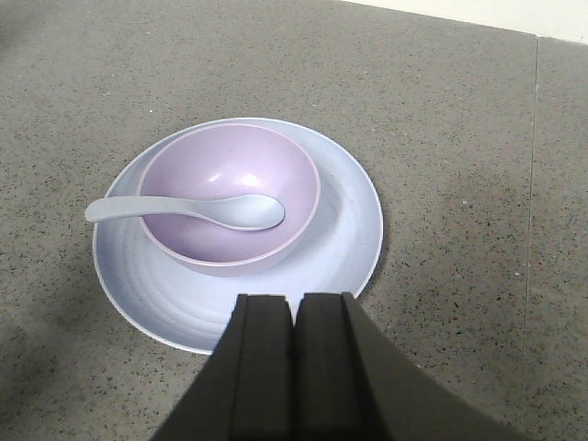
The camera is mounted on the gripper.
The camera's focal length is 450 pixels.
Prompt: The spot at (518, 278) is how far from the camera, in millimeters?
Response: 356 mm

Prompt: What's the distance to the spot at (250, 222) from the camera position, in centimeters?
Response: 37.3 cm

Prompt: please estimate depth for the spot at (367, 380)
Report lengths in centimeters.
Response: 7.7 cm

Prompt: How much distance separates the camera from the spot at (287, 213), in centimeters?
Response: 37.2 cm

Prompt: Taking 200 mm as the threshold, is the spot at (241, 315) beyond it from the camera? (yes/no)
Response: no

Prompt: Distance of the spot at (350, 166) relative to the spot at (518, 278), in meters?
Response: 0.159 m

